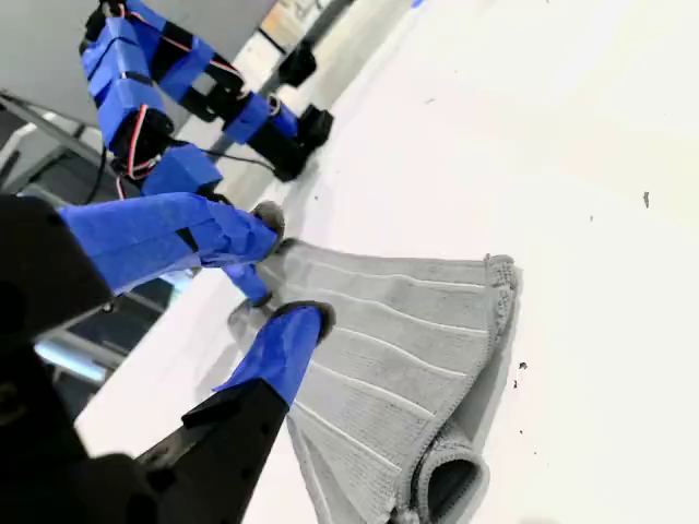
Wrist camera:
Report the depth value at the towel at pixel column 404, row 349. Use cm. Format: JSON

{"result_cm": 27.7}

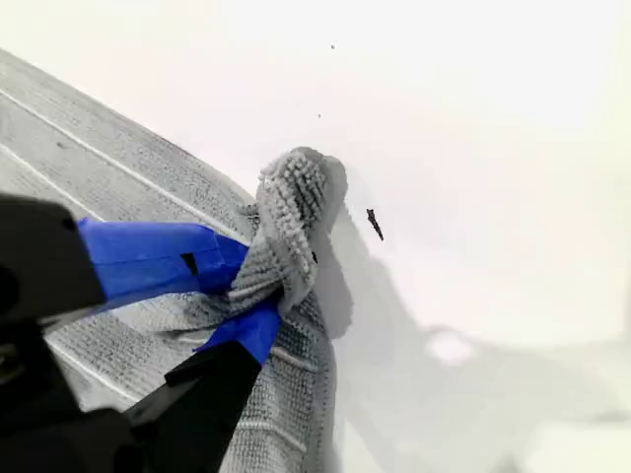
Report the depth value at the spot at pixel column 360, row 360. Use cm. Format: JSON

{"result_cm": 13.7}

